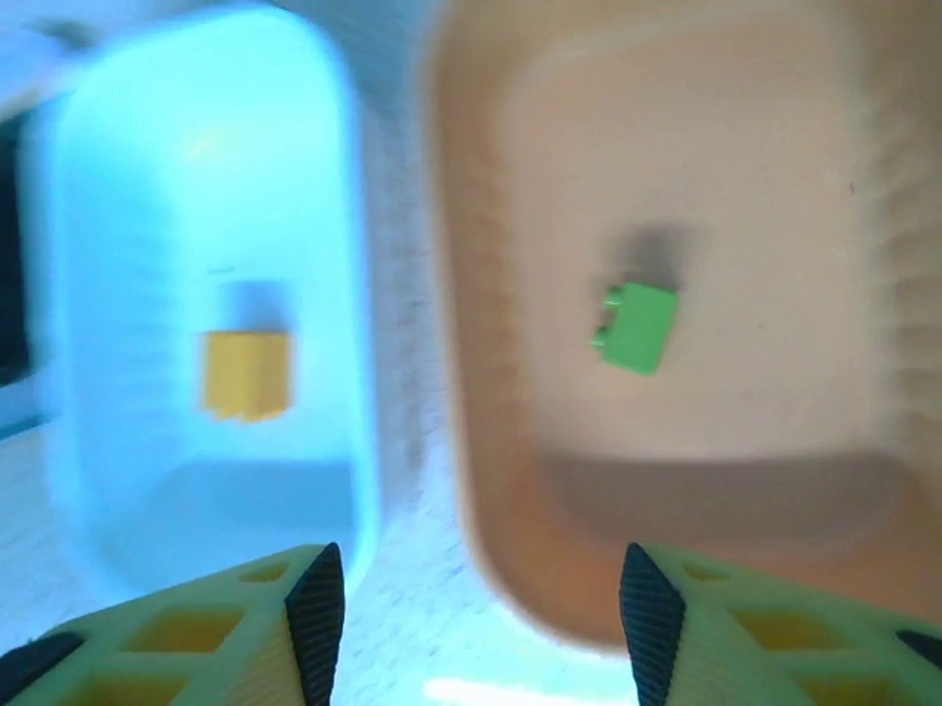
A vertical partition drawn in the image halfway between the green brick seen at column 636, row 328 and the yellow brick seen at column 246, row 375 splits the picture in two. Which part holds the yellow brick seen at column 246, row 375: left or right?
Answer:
left
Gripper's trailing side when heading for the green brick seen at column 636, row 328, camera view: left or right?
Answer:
left
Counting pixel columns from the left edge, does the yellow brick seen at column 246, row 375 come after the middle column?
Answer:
no
